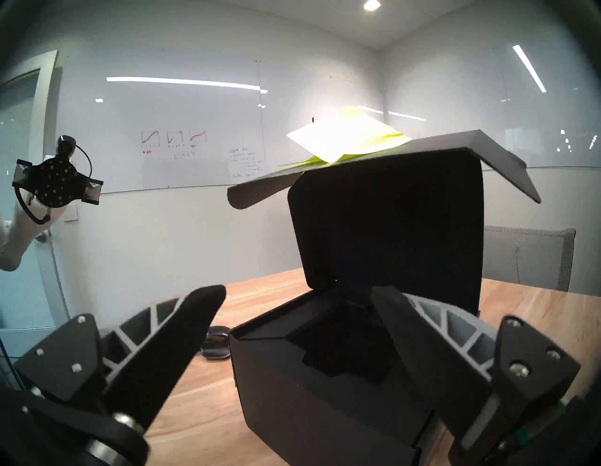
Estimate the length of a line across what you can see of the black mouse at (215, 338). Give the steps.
Real size ≈ 6.8 cm
Opposite edges: (215, 325), (215, 360)
Size in pixels = 360 - 325 = 35 px
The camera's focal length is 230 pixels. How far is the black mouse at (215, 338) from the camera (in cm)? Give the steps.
Depth = focal length * real size / size in pixels = 230 * 6.8 / 35 = 44.7 cm
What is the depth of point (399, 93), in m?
2.73
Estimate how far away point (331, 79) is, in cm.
250.4
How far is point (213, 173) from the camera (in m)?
1.99
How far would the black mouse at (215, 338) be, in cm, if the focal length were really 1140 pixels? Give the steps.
Depth = focal length * real size / size in pixels = 1140 * 6.8 / 35 = 221.5 cm
